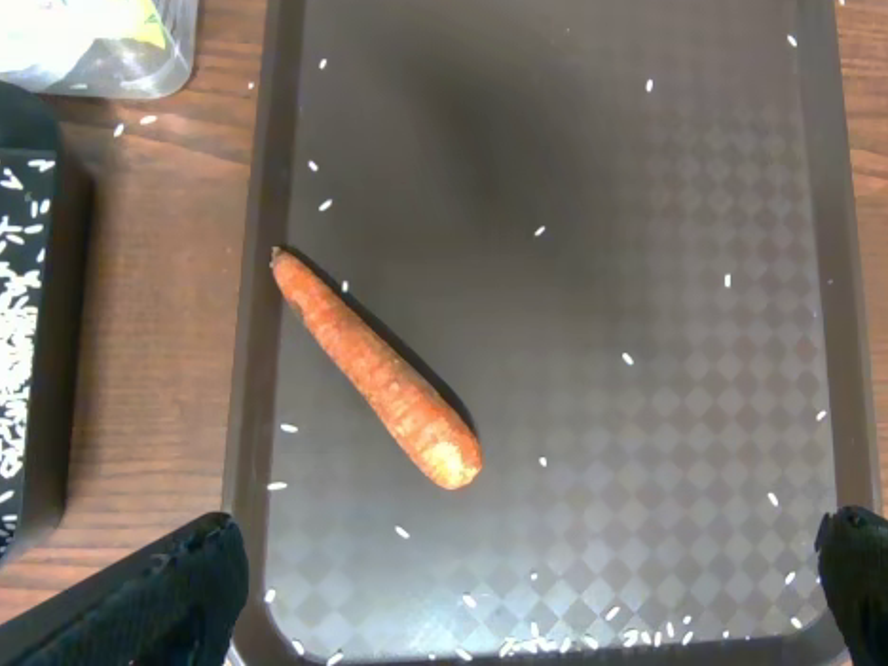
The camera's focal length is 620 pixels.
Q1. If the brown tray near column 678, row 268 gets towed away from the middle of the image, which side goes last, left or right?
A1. left

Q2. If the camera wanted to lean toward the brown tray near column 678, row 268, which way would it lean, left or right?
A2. right

